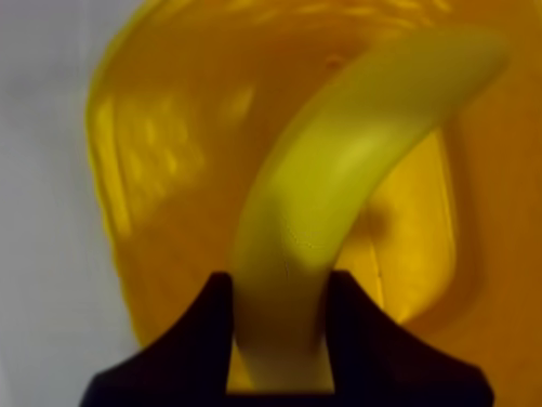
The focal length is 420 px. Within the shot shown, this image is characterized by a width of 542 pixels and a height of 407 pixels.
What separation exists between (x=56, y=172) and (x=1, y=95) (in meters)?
0.115

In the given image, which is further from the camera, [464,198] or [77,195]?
[77,195]

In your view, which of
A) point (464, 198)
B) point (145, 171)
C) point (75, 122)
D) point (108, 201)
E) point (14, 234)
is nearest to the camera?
point (108, 201)

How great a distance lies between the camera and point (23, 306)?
0.364 m

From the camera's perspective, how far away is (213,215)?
0.750 ft

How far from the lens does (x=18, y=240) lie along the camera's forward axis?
35.4 centimetres

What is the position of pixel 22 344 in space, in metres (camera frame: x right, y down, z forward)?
(-0.267, 0.151, 0.372)

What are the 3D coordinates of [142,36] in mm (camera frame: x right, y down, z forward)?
(-63, -82, 188)

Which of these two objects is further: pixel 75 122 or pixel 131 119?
pixel 75 122

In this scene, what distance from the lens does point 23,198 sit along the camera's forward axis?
0.345 metres

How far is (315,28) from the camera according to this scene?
0.762 feet

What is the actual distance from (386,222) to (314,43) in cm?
11.7

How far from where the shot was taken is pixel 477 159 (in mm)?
212

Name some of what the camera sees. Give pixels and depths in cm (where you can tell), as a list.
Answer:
- banana [343, 162]
- grey-white cloth [18, 195]: 34.7 cm
- yellow basket [160, 162]: 21.1 cm

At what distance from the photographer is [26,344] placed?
0.370 m

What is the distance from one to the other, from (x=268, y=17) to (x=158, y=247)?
0.140 metres

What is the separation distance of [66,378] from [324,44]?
0.379 m

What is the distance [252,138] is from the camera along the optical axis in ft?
0.813
